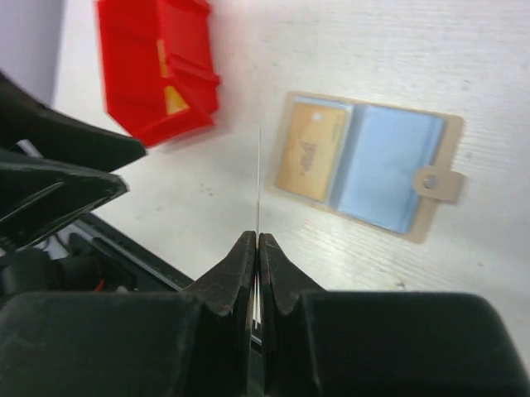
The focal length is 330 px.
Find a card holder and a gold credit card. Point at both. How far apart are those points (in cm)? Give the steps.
Card holder: pixel (367, 163), depth ≈ 27.8 cm
Gold credit card: pixel (315, 131), depth ≈ 31.0 cm
Difference across the image ≈ 5.1 cm
Depth difference = 31.0 − 27.8 = 3.2 cm
Straight-line distance = √(difference across the image² + depth difference²) = √(5.1² + 3.2²) = 6.0 cm
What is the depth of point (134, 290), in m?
0.482
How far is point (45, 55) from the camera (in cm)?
63.7
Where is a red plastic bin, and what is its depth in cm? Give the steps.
Pixel: (133, 29)
Edges: (103, 75), (212, 64)
Apparent size = √((212 − 103)² + (75 − 64)²) = 110 px
Actual size ≈ 12.8 cm
Distance from the camera = focal length × actual size ÷ apparent size = 330 × 12.8 ÷ 110 = 38.4 cm
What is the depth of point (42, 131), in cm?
23.5
